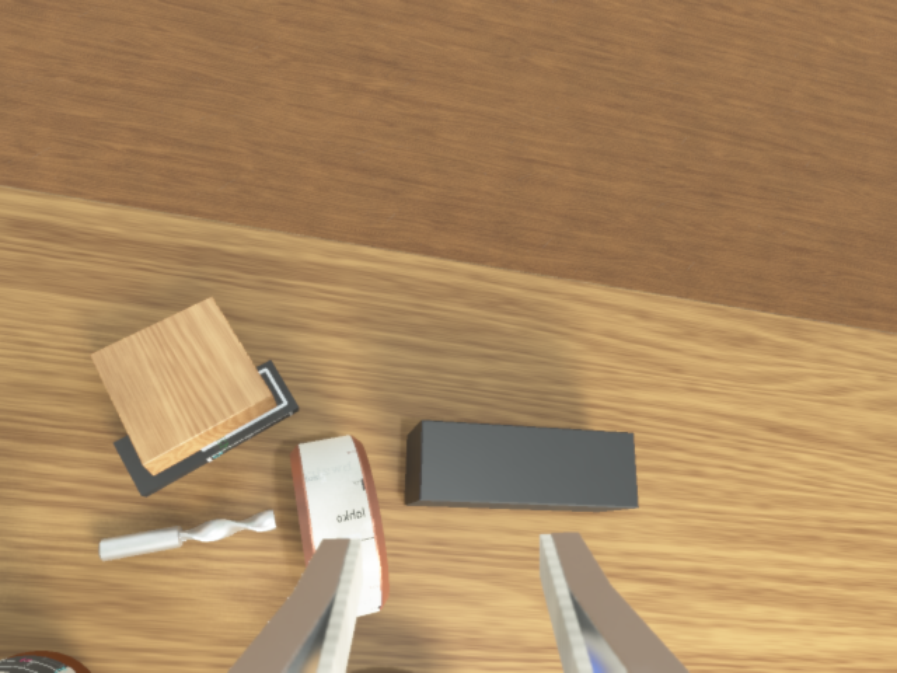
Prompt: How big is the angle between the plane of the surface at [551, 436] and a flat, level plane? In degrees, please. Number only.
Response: 1

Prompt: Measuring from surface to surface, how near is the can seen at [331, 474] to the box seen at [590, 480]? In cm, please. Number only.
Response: 2.3

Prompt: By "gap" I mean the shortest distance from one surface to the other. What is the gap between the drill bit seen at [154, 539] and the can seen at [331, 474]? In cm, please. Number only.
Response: 1.3

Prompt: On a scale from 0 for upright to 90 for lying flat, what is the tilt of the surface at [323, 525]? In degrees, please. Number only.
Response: 88

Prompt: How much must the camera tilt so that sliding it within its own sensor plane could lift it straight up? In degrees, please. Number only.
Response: 69

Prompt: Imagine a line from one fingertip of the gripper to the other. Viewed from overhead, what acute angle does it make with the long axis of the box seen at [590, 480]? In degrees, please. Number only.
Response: 3

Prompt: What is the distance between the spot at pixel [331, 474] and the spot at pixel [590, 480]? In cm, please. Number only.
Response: 13.9

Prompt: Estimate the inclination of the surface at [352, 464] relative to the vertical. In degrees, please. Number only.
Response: 54

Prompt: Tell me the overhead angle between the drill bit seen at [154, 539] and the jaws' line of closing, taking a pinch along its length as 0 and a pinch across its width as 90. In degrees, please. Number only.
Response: 9

